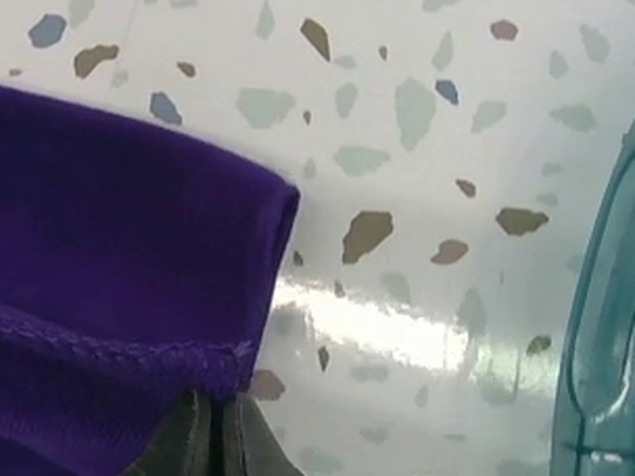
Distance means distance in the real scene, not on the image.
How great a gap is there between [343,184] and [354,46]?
0.054 metres

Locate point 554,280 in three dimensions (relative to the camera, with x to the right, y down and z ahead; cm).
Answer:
(8.9, 1.7, 32.2)

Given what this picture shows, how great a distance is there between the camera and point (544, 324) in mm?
320

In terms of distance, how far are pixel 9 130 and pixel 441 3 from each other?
0.173 m

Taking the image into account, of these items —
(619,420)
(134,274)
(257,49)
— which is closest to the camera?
(619,420)

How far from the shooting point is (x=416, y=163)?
12.77 inches

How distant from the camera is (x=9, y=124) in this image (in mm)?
309

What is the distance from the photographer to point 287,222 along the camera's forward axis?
1.035 feet

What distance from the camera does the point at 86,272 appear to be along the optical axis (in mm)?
303

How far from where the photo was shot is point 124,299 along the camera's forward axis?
0.991 feet

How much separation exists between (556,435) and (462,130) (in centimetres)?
12.8

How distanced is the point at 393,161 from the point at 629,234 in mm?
102

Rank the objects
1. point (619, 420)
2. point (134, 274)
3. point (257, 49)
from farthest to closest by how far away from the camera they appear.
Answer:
point (257, 49) → point (134, 274) → point (619, 420)

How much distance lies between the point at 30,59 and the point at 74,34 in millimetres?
20

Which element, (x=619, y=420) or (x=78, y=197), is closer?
(x=619, y=420)

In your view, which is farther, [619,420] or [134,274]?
[134,274]

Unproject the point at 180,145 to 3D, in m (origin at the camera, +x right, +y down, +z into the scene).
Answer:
(-0.052, -0.035, 0.314)

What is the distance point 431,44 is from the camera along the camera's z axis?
330mm

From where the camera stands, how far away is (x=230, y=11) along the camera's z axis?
328 millimetres

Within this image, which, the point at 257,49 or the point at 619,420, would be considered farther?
the point at 257,49

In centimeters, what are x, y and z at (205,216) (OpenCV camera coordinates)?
(-4.2, -0.8, 30.8)

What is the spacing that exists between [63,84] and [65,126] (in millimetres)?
21

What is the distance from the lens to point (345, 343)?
0.315 m
